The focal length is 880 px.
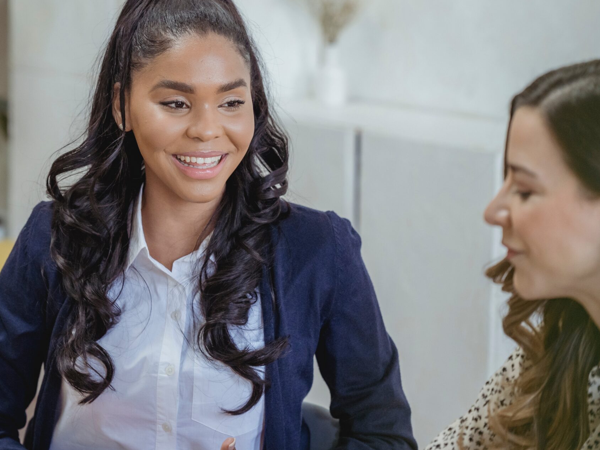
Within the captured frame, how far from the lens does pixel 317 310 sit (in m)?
1.38

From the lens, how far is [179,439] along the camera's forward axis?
133 centimetres

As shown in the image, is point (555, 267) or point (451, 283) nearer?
point (555, 267)

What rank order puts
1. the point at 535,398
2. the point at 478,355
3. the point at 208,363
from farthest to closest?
the point at 478,355, the point at 208,363, the point at 535,398

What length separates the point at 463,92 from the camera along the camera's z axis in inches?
116

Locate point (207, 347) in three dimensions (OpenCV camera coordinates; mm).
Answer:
(-138, 182, 1317)

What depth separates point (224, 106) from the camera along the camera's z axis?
129cm

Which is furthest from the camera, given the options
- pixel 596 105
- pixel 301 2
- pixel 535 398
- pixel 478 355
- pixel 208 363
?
pixel 301 2

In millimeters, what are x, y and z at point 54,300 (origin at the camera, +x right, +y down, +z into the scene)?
(-378, 116, 1366)

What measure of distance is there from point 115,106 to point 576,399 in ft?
2.61

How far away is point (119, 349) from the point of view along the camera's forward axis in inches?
53.3

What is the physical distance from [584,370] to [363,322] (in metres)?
0.49

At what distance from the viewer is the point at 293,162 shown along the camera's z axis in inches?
114

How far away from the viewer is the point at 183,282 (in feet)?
4.47

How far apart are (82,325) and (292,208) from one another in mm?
389

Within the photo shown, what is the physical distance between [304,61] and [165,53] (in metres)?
2.01

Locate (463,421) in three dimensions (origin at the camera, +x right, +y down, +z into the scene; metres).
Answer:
(0.21, 0.25, 1.11)

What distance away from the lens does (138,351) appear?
52.9 inches

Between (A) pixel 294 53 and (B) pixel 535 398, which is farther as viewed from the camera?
(A) pixel 294 53

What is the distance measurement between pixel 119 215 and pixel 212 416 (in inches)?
13.9

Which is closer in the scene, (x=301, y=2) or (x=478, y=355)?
(x=478, y=355)

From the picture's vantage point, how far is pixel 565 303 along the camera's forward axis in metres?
0.98

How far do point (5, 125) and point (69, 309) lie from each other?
2.89 m
